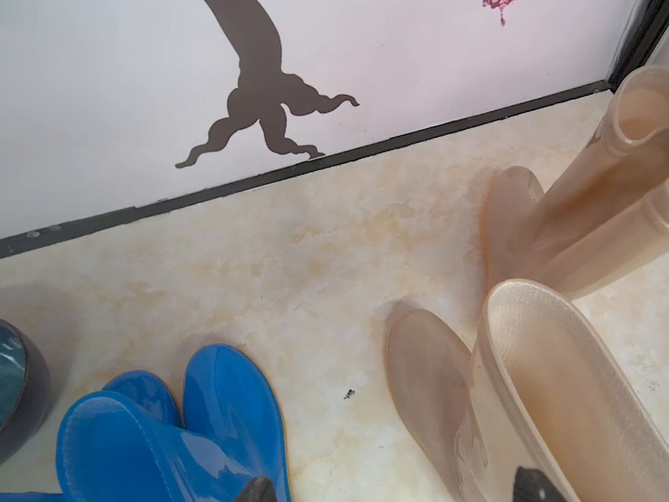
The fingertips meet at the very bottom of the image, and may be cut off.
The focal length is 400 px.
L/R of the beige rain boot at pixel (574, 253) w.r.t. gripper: right
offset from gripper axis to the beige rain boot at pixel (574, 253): right by 140 millimeters; down by 37 millimeters
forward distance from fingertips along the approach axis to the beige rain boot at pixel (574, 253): 214 millimeters
